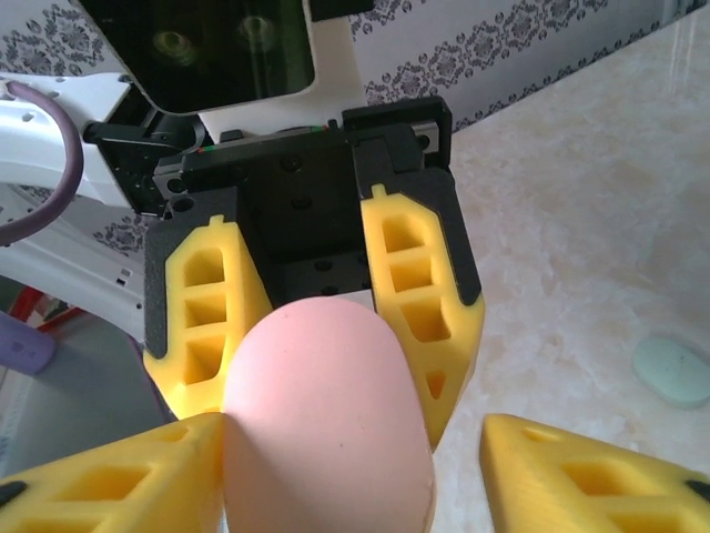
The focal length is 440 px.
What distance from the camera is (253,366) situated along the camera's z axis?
3.55 inches

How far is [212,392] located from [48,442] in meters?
0.703

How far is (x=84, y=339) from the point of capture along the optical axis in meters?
0.741

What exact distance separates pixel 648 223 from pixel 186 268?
0.489m

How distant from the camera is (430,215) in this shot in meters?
0.114

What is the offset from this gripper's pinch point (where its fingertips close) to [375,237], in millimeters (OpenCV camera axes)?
(5, -44, 19)

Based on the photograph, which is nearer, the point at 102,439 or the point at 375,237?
the point at 375,237

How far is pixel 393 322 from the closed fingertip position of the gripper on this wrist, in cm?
2.7

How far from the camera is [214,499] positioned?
85 millimetres

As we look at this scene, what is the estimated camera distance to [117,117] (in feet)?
0.743

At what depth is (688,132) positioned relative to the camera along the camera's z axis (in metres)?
0.497

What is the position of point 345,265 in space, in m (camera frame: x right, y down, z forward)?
(-0.004, -0.002, 0.159)

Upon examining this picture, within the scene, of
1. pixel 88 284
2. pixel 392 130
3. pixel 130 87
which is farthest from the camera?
pixel 88 284

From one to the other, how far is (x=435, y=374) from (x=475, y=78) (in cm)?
68.8

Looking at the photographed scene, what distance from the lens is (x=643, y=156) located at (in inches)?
19.79

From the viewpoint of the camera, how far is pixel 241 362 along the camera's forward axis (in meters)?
0.092

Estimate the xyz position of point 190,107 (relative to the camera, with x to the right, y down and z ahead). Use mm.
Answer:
(-41, -41, 108)

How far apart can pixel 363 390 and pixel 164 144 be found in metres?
0.170

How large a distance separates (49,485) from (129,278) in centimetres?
36.3

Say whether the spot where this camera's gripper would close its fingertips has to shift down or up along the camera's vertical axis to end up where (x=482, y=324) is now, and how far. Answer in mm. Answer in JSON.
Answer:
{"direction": "up", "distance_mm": 23}

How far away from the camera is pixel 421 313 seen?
0.107 metres

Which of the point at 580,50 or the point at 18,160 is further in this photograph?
the point at 580,50

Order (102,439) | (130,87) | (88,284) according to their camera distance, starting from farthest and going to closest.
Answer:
(102,439) → (88,284) → (130,87)

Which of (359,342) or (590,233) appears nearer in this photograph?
(359,342)

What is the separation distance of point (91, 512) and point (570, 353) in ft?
1.398

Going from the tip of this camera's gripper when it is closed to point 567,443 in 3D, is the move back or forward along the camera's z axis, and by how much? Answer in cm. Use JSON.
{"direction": "back", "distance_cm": 1.8}

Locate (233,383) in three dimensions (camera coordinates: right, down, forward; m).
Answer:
(-0.025, 0.023, 0.090)
